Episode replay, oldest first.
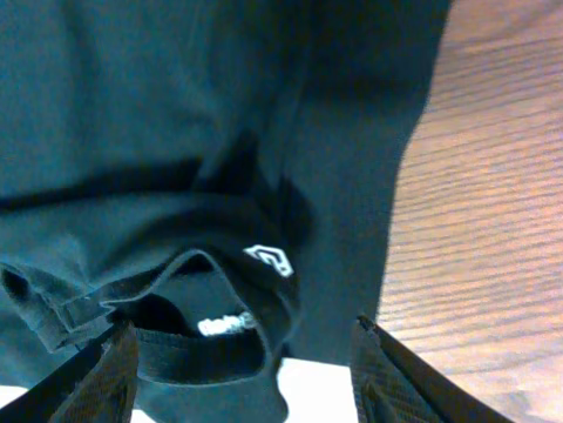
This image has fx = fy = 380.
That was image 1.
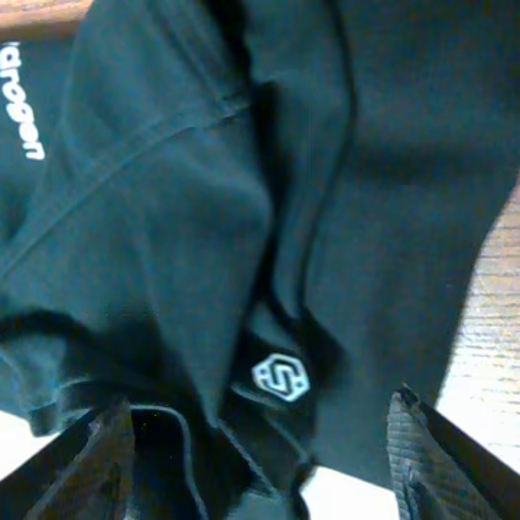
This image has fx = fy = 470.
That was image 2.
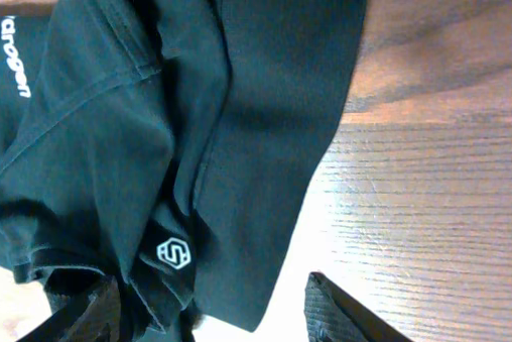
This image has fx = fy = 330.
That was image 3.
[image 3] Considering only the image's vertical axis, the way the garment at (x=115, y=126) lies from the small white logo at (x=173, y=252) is up.
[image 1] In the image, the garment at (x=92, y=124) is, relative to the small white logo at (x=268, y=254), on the left.
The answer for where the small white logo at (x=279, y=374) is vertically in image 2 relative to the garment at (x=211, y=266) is down.
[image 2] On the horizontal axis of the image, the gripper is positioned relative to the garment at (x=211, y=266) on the right.
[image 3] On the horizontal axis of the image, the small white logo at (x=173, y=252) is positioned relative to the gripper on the left.
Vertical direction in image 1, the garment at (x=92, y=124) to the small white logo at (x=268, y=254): down.
